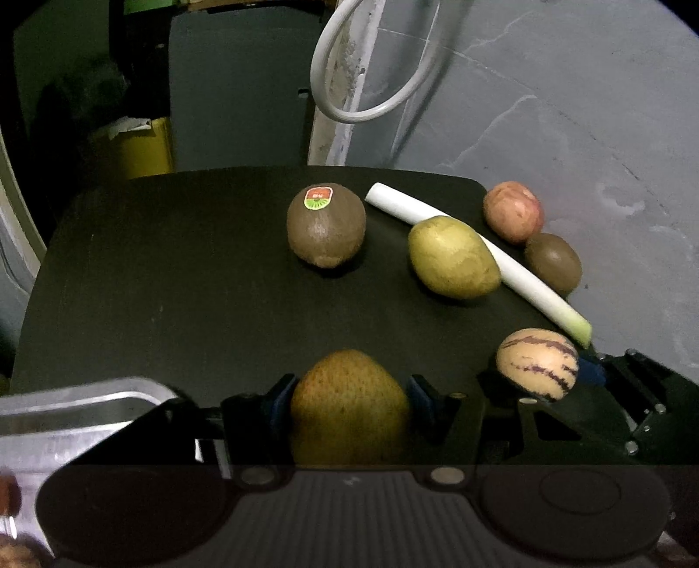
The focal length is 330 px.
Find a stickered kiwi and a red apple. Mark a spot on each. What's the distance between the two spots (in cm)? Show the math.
Stickered kiwi: at (325, 225), depth ≈ 20.1 cm
Red apple: at (513, 212), depth ≈ 27.5 cm
Gap across the image ≈ 17.4 cm
Depth gap = 27.5 - 20.1 = 7.4 cm
Total distance = √(gap across the image² + depth gap²) = √(17.4² + 7.4²) = 18.9 cm
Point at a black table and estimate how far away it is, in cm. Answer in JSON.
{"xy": [174, 284], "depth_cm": 19.4}
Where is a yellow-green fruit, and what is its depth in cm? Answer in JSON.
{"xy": [452, 258], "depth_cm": 20.1}
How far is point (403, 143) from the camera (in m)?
0.55
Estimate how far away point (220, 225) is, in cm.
23.3
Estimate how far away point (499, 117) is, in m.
0.32
